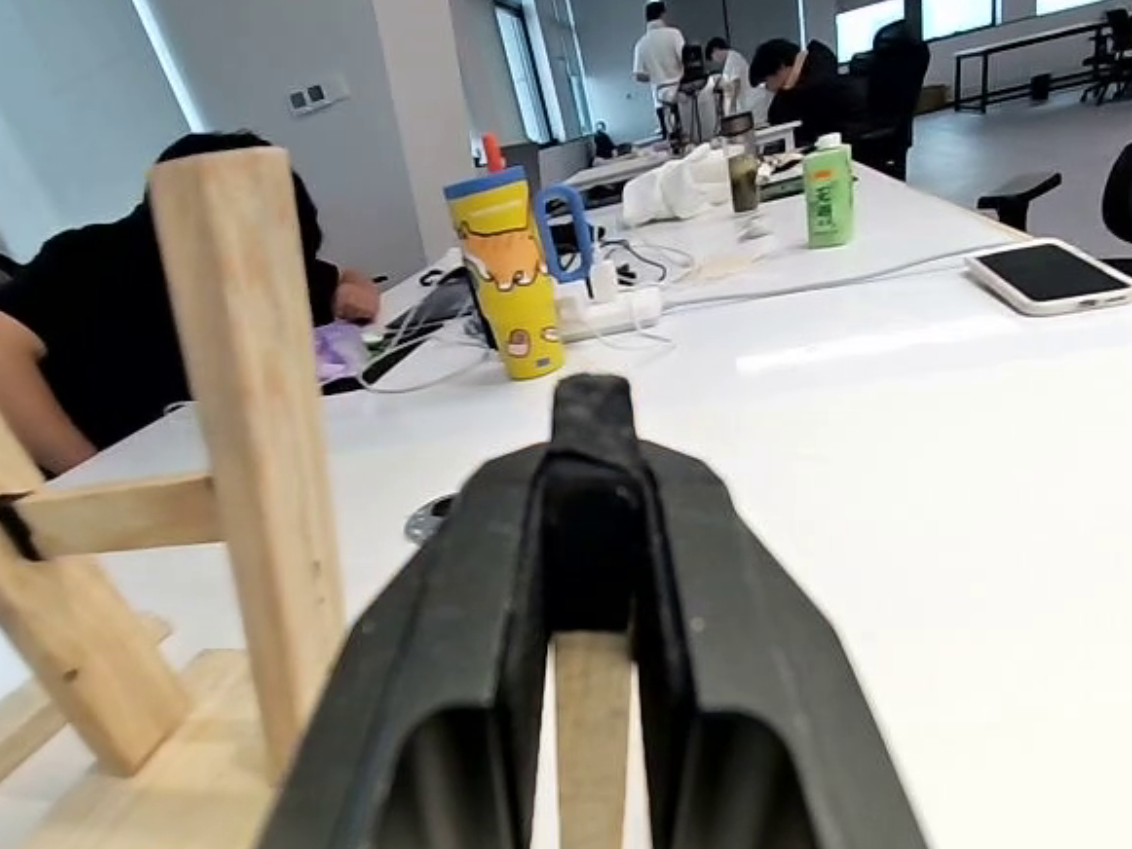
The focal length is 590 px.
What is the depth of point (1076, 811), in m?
0.173
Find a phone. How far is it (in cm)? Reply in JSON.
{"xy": [1049, 275], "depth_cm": 51.3}
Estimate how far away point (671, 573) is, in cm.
6.4
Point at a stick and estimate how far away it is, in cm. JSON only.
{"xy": [593, 723], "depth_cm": 8.7}
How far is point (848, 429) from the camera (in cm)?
39.8
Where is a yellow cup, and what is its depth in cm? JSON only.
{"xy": [507, 267], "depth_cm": 59.3}
